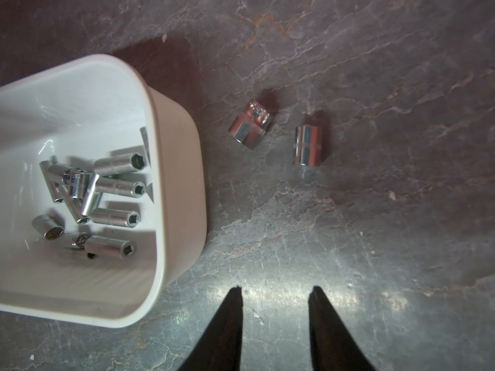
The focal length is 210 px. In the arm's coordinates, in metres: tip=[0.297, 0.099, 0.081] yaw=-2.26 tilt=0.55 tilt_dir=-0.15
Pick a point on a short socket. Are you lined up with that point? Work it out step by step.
Short socket: at (48, 227)
Spot straight below the gripper: (301, 252)
Error right in the picture ≈ -0.274 m
Error up in the picture ≈ 0.004 m
Picture right, in the arm's axes = (cos(yaw), sin(yaw)) = (cos(-2.26), sin(-2.26)) = (-0.636, -0.772)
Picture up, in the arm's axes = (-sin(yaw), cos(yaw)) = (0.772, -0.636)
Move = error right × picture right + error up × picture up = -0.274 × (-0.636, -0.772) + 0.004 × (0.772, -0.636) = (0.177, 0.209) m
New position = tip + move = (0.297, 0.099) + (0.177, 0.209) = (0.474, 0.308) m
Distance to move = √(0.177² + 0.209²) = 0.274 m
Lined up (within 0.02 m)? 0.274 ≥ 0.02, so no
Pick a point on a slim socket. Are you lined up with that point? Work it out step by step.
Slim socket: at (100, 245)
Spot straight below the gripper: (301, 252)
Error right in the picture ≈ -0.195 m
Error up in the picture ≈ -0.007 m, ignoring height (the point only appears above the landing spot because of the viewpoint)
Picture right, in the arm's axes = (cos(yaw), sin(yaw)) = (cos(-2.26), sin(-2.26)) = (-0.636, -0.772)
Picture up, in the arm's axes = (-sin(yaw), cos(yaw)) = (0.772, -0.636)
Move = error right × picture right + error up × picture up = -0.195 × (-0.636, -0.772) + (-0.007) × (0.772, -0.636) = (0.119, 0.155) m
New position = tip + move = (0.297, 0.099) + (0.119, 0.155) = (0.416, 0.254) m
Distance to move = √(0.119² + 0.155²) = 0.195 m
Lined up (within 0.02 m)? 0.195 ≥ 0.02, so no
